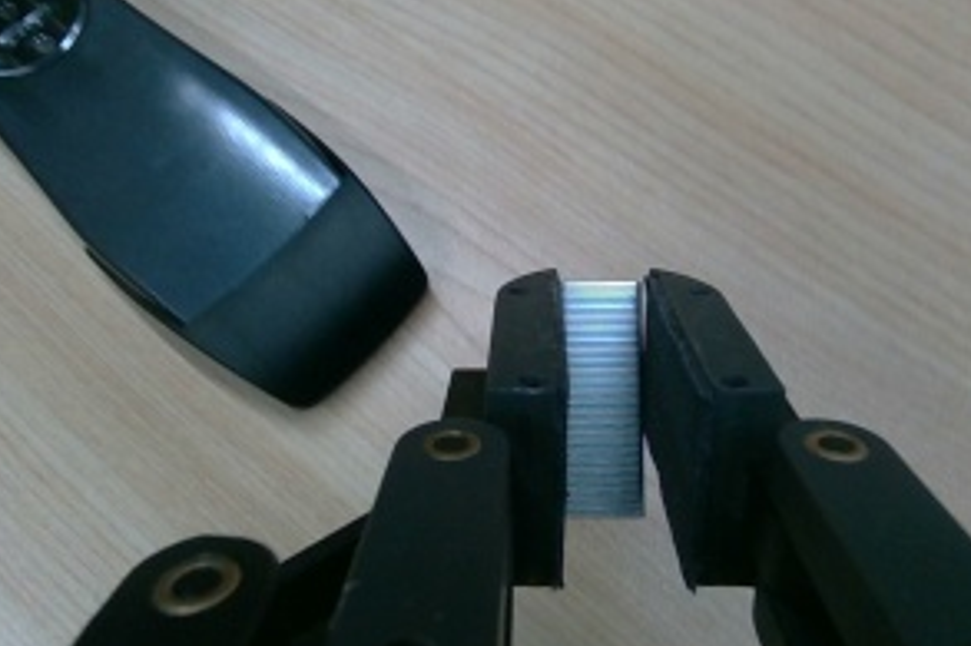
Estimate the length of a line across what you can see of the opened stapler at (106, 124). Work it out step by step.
Actual span ≈ 4.4 cm
Endpoints: (47, 196), (176, 40)
Apparent span = √((176 - 47)² + (196 - 40)²) = 202 px
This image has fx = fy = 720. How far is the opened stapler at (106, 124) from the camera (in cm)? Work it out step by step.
Distance = focal length · actual span / apparent span = 720 · 4.4 / 202 = 15.7 cm
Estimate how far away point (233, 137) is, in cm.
15.3
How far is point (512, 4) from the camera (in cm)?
18.4
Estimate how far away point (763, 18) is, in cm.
18.4
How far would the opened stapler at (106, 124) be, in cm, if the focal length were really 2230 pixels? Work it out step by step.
Distance = focal length · actual span / apparent span = 2230 · 4.4 / 202 = 48.6 cm
